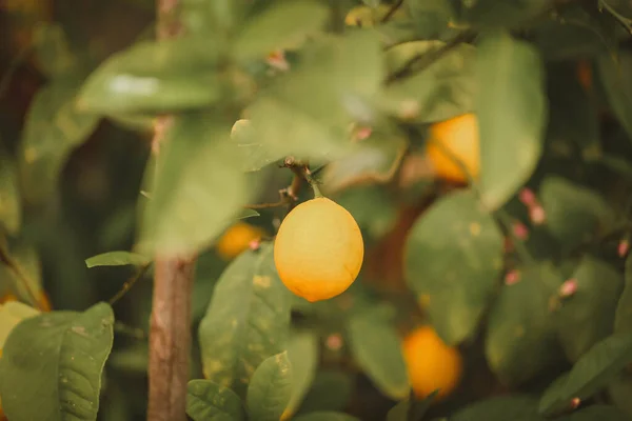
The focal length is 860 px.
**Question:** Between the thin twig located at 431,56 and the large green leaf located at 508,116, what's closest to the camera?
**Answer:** the large green leaf

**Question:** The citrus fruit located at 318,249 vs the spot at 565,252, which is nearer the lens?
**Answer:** the citrus fruit located at 318,249

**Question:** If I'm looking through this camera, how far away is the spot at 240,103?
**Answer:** roughly 47.5 centimetres

